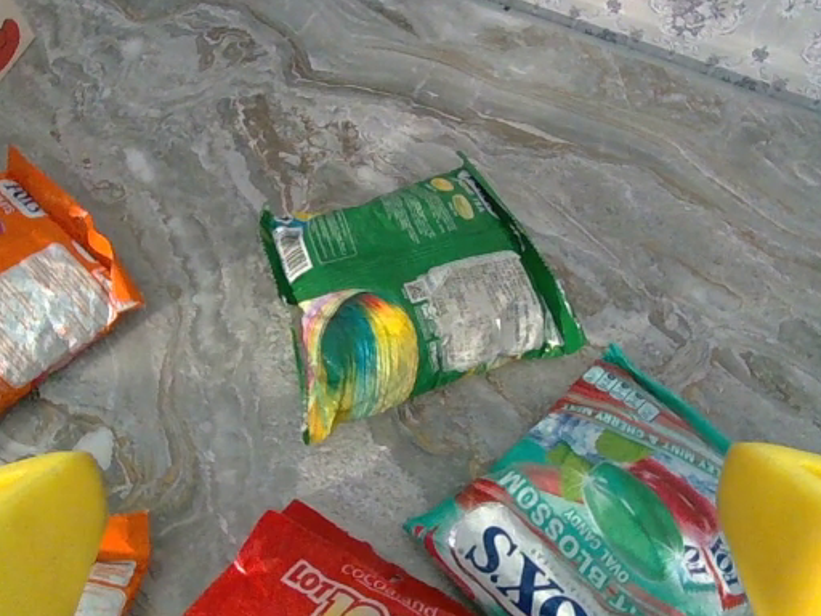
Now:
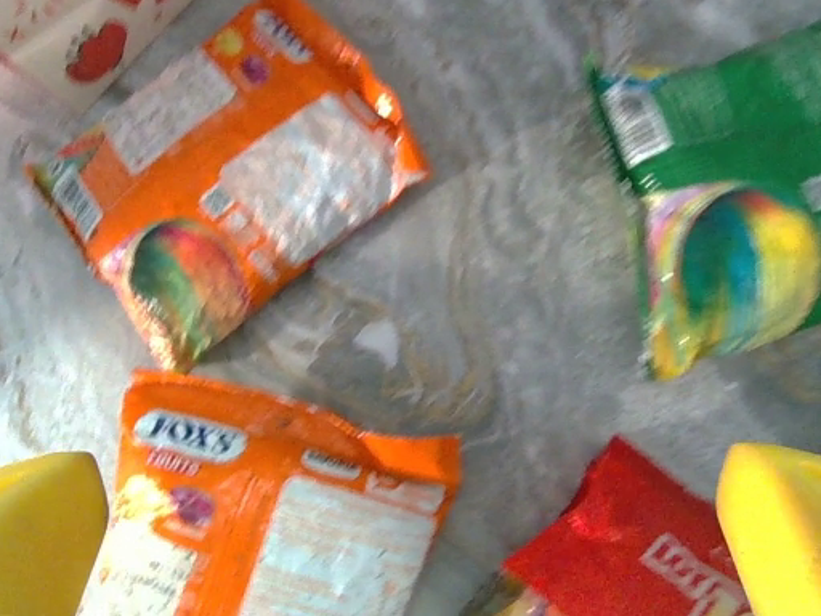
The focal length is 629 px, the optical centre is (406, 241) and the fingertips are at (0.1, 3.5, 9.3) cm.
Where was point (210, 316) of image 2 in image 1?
out of view
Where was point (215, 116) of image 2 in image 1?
out of view
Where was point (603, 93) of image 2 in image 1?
[273, 231]
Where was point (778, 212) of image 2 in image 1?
[386, 307]
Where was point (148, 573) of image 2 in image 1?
out of view
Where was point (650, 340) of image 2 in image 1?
[307, 414]
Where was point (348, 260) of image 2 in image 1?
[72, 382]
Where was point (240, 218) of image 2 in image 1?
out of view
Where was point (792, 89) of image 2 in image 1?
[397, 222]
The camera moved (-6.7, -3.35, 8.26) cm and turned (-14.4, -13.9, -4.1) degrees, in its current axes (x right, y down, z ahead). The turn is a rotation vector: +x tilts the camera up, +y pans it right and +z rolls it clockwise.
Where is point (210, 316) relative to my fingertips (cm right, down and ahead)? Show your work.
Match in image 1: out of view, so can't triangulate
Depth by eye ≈ 26.3 cm
Right of the camera = (x - centre x) × depth / focal length = (210 - 406) × 26.3 / 629 = -8.2 cm
Down from the camera = (y - centre y) × depth / focal length = (316 - 241) × 26.3 / 629 = 3.1 cm
From the fingertips = (right, down, depth) - fingertips = (-8.2, 3.1, 26.3) - (0.1, 3.5, 9.3) = (-8.3, -0.4, 17.0) cm
Would closing now pinch that exact spot? no
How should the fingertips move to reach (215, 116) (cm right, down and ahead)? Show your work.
Match in image 1: out of view, so can't triangulate
Depth by eye ≈ 27.9 cm
Right of the camera = (x - centre x) × depth / focal length = (215 - 406) × 27.9 / 629 = -8.5 cm
Down from the camera = (y - centre y) × depth / focal length = (116 - 241) × 27.9 / 629 = -5.5 cm
From the fingertips = (right, down, depth) - fingertips = (-8.5, -5.5, 27.9) - (0.1, 3.5, 9.3) = (-8.6, -9.0, 18.6) cm
Would closing now pinch that exact spot? no
